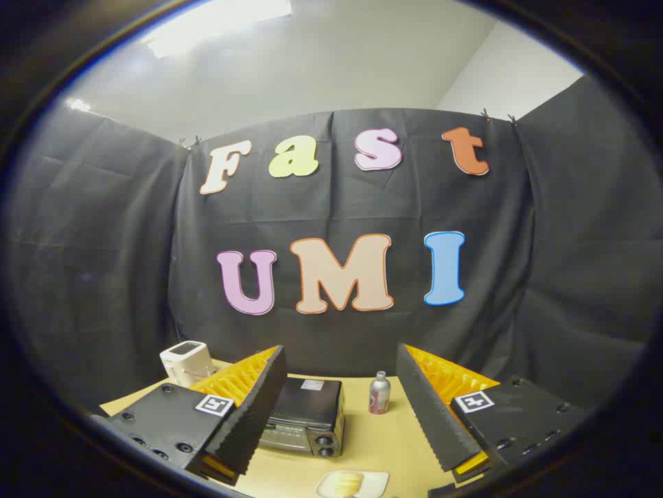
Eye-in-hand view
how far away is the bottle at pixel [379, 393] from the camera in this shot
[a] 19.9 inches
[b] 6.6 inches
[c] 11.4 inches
[a]
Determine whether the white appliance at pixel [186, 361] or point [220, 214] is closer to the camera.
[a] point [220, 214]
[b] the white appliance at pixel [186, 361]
[b]
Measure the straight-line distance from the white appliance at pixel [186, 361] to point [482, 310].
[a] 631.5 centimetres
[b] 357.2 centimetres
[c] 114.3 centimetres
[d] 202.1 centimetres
[c]
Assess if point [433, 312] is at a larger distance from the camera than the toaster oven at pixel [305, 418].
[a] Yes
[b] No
[a]
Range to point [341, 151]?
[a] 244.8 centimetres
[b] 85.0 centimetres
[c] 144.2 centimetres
[b]
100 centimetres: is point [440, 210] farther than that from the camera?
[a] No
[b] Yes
[a]
